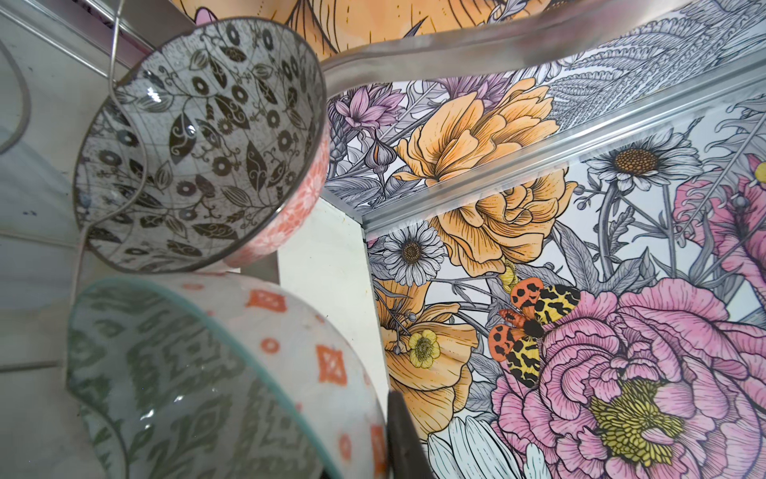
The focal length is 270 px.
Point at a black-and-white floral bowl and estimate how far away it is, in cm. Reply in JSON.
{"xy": [224, 98], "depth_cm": 15.1}
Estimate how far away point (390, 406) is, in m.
0.08
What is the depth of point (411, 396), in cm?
47.0
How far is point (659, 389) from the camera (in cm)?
34.5
